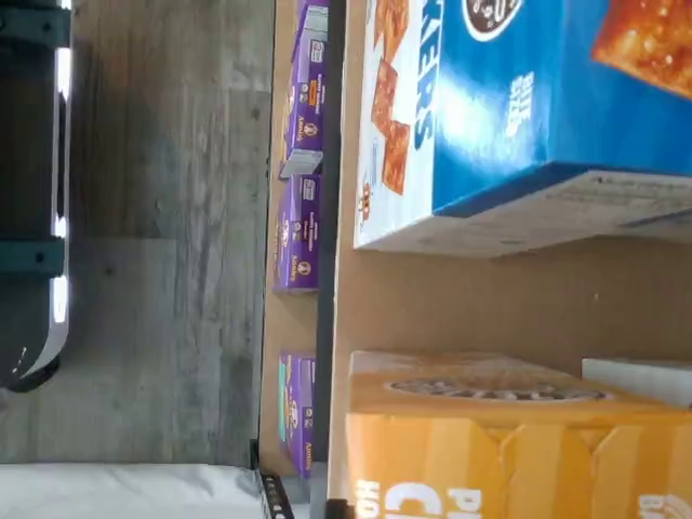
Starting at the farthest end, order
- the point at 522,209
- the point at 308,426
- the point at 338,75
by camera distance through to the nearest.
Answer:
the point at 308,426 > the point at 338,75 > the point at 522,209

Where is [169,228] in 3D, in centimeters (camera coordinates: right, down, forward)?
(-29.3, -6.7, 102.9)

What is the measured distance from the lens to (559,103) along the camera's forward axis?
134 millimetres

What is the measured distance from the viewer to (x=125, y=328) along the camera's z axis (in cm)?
100.8

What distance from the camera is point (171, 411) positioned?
1.014 meters

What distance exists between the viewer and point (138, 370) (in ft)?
3.307

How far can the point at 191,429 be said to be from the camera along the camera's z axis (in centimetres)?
101.8

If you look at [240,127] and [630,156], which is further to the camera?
[240,127]

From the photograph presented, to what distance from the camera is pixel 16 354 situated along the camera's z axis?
26.24 inches

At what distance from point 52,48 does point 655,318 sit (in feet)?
2.032

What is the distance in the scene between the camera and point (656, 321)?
372 mm

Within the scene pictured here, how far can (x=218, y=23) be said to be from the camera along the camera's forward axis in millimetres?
1063

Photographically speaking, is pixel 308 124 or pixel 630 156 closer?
pixel 630 156

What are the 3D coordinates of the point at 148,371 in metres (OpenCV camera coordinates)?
(-0.319, 0.154, 1.011)

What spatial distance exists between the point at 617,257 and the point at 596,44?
0.260 m

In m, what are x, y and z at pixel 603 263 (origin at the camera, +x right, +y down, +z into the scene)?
(0.140, -0.004, 0.368)

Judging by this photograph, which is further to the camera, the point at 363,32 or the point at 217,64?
the point at 217,64

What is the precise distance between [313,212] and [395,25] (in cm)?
52.5

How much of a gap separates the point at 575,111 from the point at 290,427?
75.5 centimetres

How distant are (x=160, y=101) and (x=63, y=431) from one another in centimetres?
52.8

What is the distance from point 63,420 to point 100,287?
20.4 centimetres

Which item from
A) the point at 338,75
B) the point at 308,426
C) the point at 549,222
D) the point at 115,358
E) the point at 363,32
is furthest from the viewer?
the point at 115,358

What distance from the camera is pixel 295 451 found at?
2.648ft
